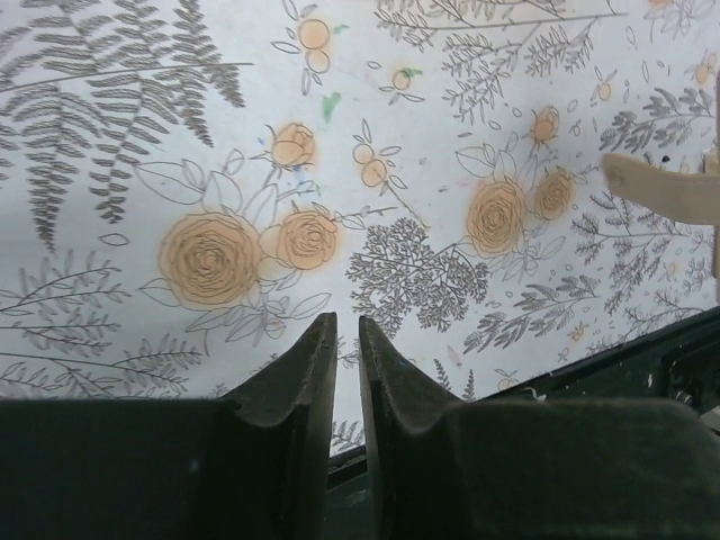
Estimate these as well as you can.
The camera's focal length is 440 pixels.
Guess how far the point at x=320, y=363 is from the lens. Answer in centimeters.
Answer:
10.0 cm
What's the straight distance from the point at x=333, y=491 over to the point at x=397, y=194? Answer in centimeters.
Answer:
16.2 cm
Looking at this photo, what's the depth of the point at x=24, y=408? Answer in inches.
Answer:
1.3 in
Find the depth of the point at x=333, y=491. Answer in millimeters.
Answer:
239 mm
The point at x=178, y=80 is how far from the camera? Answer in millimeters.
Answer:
158 mm
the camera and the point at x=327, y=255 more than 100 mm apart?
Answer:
yes
